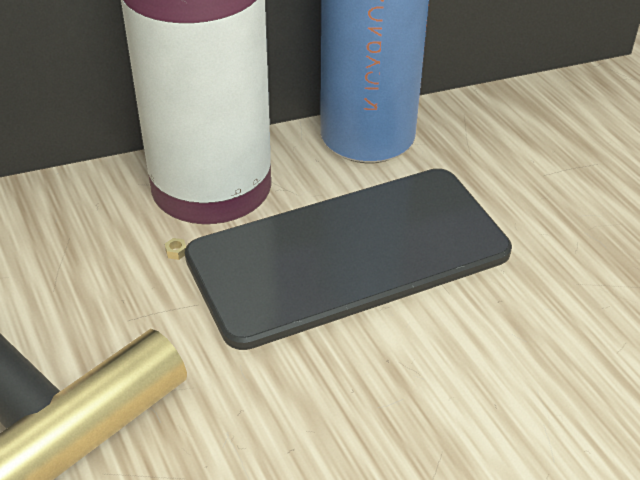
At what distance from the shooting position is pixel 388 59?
1.513ft

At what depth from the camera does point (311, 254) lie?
449 mm

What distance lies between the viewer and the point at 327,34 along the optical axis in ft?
1.532

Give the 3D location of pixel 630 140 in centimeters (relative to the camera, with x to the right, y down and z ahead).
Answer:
(17.4, -5.6, 52.7)

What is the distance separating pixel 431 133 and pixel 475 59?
5.8cm

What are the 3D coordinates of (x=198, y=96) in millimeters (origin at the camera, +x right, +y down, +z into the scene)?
(-54, -64, 421)

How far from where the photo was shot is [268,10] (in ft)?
1.591

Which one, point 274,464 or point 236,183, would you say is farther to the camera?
point 236,183

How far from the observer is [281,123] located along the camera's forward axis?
53.6 centimetres

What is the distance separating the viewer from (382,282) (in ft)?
1.431

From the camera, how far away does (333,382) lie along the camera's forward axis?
0.405m

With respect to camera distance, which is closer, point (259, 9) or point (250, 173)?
point (259, 9)

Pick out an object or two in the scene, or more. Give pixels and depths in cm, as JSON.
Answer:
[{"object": "phone", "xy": [342, 256], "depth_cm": 44.8}]

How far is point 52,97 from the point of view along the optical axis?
0.478 metres

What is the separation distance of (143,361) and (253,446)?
0.185 ft

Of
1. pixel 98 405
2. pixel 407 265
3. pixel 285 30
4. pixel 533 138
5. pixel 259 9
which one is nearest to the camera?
pixel 98 405

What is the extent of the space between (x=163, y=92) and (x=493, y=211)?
17.9 cm

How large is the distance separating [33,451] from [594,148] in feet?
1.105
